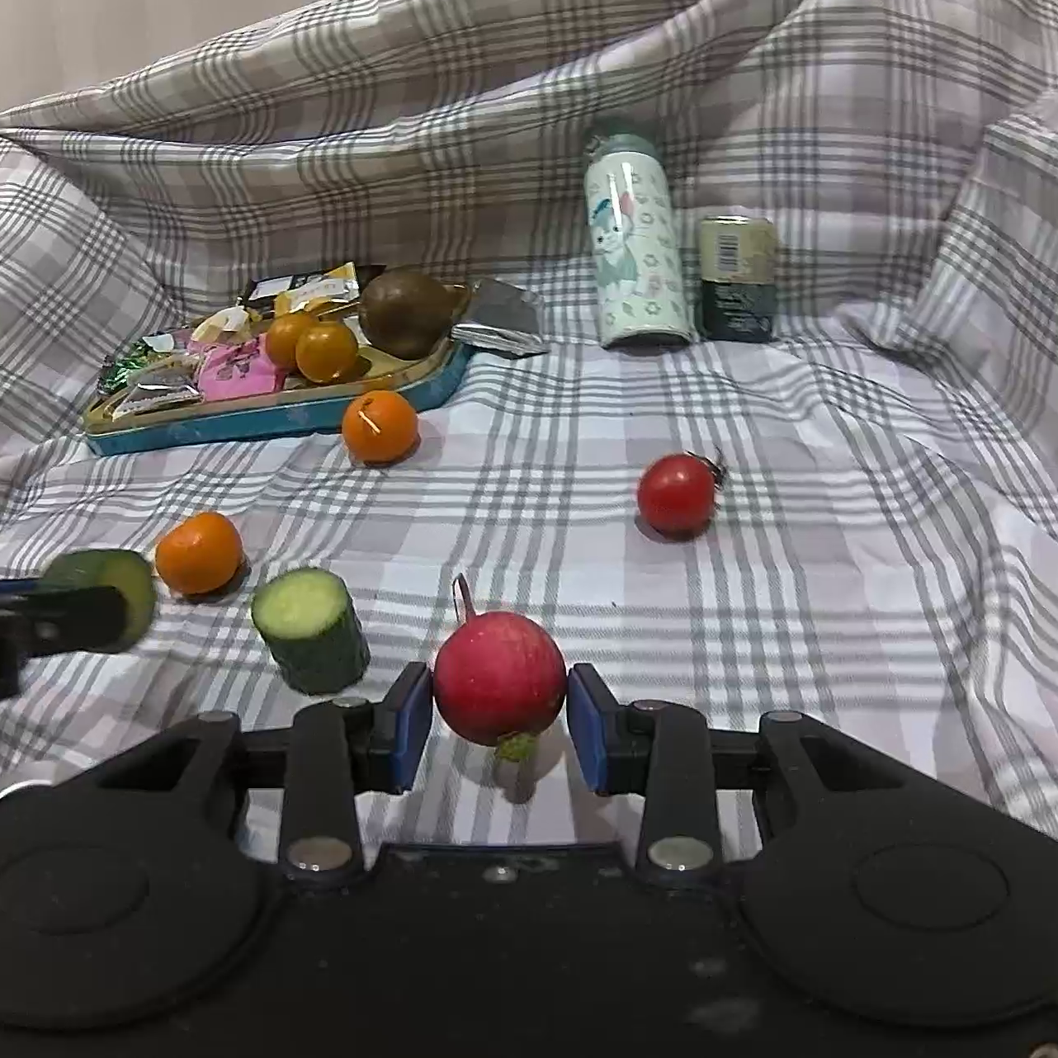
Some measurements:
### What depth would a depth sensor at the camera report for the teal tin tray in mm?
367 mm

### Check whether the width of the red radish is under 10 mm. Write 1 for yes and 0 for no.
0

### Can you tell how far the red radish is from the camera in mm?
130 mm

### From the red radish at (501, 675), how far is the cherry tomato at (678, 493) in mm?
143 mm

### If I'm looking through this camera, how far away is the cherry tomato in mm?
245 mm

